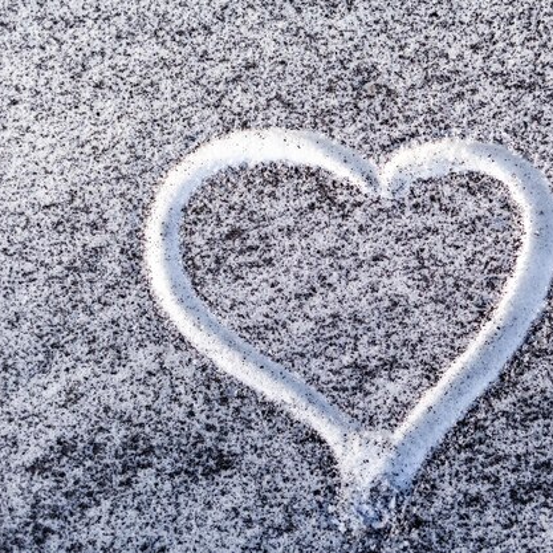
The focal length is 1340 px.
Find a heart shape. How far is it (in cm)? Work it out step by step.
Position in the image: (387, 181)
Opposite edges: (145, 236), (527, 328)
Span in pixels = √((527 - 145)² + (328 - 236)²) = 393 px
True span ≈ 19.0 cm
Distance from the camera = focal length · true span / span in pixels = 1340 · 19.0 / 393 = 64.8 cm
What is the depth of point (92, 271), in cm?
65.6
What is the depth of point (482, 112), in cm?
65.4
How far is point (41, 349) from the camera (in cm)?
65.6
